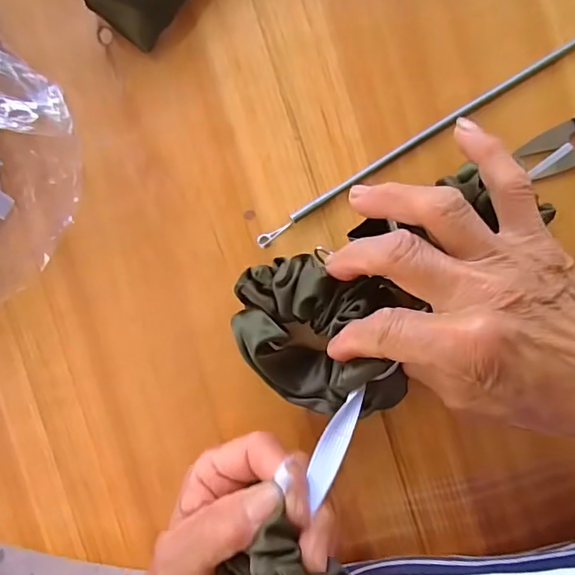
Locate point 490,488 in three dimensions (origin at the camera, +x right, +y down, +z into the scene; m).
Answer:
(0.111, 0.111, 0.251)

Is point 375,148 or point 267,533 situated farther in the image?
point 375,148

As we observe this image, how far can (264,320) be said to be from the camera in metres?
0.24

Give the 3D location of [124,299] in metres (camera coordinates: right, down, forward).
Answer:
(-0.089, 0.008, 0.278)

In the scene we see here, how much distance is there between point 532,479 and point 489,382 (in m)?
0.12

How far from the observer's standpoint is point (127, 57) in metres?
0.28

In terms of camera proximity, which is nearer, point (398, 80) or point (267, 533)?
point (267, 533)

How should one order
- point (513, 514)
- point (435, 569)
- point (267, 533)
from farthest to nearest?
point (513, 514) > point (435, 569) > point (267, 533)

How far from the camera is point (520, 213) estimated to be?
0.20m

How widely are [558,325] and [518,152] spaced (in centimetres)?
11.9

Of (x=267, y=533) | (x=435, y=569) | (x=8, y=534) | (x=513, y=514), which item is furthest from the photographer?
(x=8, y=534)

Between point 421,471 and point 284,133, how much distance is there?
0.20m

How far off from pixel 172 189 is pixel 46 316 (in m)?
0.10

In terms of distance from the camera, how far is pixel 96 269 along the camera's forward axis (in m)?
0.28

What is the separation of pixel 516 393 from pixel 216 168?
7.44 inches

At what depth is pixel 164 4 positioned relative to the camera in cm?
26.6

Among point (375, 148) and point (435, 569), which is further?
point (375, 148)

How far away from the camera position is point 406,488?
0.26m

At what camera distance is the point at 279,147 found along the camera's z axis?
27.1cm

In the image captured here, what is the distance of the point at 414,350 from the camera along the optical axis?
0.18 meters

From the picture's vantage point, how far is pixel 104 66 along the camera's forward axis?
283 millimetres

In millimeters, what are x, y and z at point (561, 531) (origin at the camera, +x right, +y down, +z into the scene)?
(149, 133, 245)
